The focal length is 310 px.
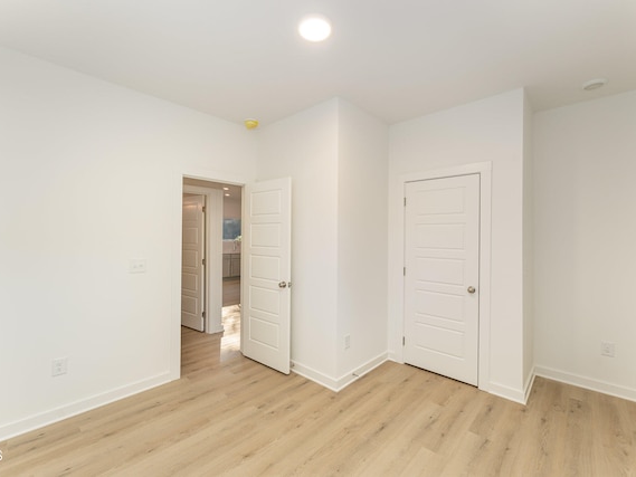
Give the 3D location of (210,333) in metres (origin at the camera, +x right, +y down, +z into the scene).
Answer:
(-1.54, 1.36, 4.45)

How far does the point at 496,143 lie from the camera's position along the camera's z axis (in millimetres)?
2734

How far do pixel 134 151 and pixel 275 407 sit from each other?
2.54 m

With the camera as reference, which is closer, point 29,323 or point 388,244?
point 29,323

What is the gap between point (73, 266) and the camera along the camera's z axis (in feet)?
8.04

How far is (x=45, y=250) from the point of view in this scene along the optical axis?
232 cm

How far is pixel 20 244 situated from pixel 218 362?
2.07 metres

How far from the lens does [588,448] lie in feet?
6.62

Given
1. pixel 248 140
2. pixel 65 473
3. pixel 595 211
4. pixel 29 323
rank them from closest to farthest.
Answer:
pixel 65 473
pixel 29 323
pixel 595 211
pixel 248 140

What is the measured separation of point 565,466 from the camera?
186 centimetres

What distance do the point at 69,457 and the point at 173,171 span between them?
2302 mm

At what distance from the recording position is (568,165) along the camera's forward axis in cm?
291

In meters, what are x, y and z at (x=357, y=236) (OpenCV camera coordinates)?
(0.40, -0.02, 3.09)

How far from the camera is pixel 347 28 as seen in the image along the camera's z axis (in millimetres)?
1918

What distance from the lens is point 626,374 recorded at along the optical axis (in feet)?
8.64

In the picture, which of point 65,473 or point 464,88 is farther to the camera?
point 464,88

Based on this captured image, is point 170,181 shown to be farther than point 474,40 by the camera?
Yes

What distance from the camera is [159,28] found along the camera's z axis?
1943 millimetres

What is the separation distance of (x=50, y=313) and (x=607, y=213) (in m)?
4.71

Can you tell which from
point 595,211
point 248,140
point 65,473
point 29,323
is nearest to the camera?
point 65,473

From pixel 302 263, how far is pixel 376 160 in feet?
4.50

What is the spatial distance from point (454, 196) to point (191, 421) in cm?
299

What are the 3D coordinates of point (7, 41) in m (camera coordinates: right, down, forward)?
(-2.10, -1.33, 2.11)
